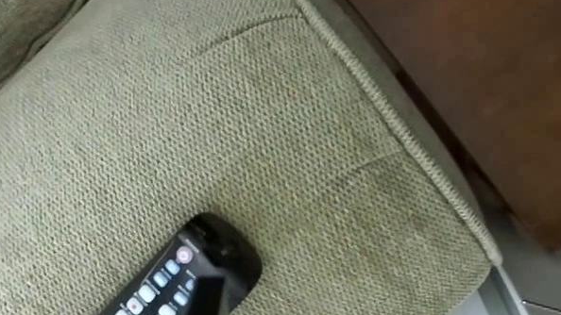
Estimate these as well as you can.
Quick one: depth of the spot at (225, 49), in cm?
39.8 centimeters or so.
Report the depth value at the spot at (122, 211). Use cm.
The camera is 37.7 centimeters from the spot at (122, 211).
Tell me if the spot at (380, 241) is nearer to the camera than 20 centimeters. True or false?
false
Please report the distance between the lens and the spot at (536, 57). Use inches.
About 18.7 inches from the camera.
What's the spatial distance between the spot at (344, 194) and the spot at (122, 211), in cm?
12.1 centimeters
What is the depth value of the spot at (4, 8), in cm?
About 60.1 centimeters.
